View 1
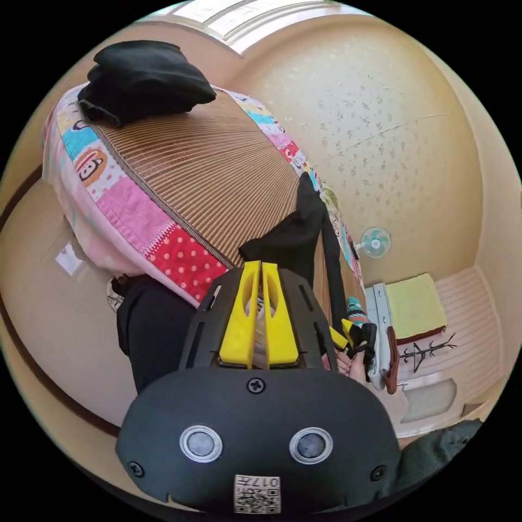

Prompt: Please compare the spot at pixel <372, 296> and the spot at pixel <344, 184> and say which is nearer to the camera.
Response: spot at pixel <344, 184>

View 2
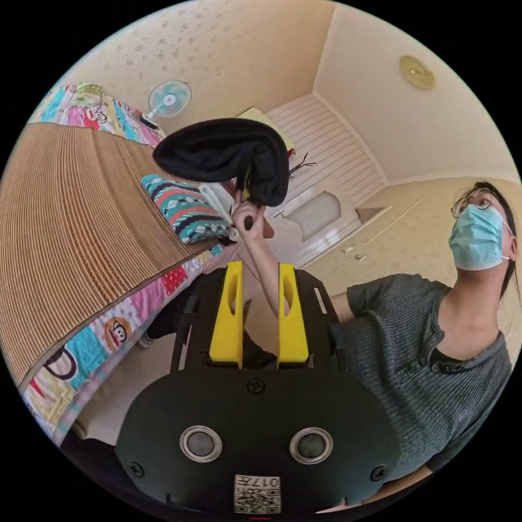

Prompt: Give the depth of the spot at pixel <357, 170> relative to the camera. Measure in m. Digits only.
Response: 2.1

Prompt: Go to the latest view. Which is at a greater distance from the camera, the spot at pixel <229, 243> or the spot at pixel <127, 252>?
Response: spot at pixel <229, 243>

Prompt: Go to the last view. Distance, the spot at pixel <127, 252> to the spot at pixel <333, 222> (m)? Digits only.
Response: 2.7

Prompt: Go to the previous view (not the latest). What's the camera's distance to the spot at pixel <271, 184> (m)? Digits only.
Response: 0.6

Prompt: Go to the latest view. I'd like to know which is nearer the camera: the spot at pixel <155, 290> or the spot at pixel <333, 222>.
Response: spot at pixel <155, 290>

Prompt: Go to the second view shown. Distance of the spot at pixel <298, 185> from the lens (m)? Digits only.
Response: 2.3

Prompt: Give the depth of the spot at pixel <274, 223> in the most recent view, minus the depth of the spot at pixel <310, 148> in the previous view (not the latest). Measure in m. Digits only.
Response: 1.2

